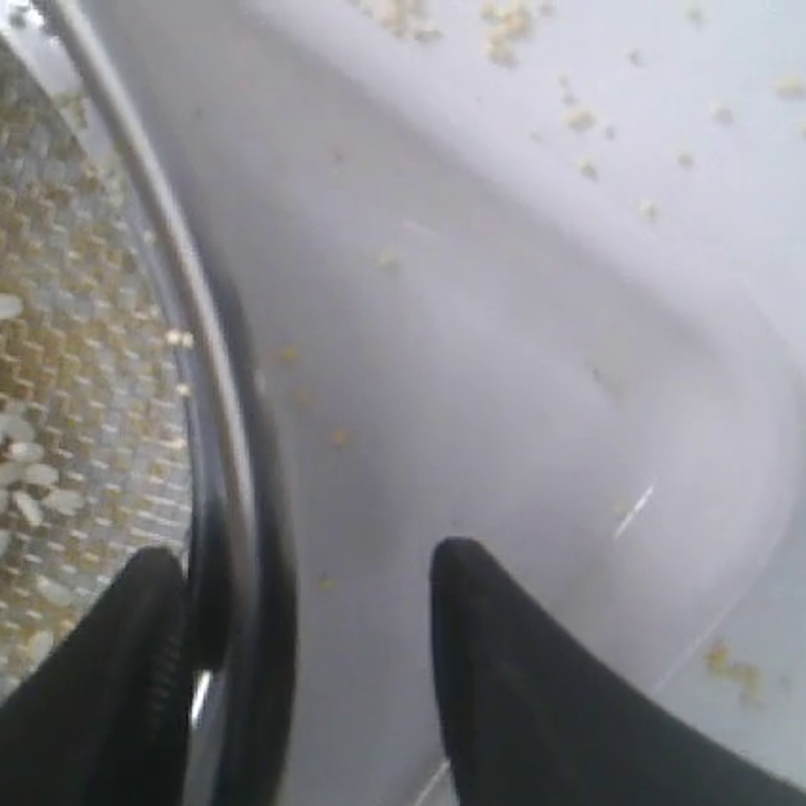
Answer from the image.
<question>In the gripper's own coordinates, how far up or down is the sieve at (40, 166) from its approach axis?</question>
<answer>It's 5.9 cm up.</answer>
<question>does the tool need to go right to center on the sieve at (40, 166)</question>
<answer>No</answer>
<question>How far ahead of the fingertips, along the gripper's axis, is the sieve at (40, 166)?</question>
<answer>2.5 cm more.</answer>
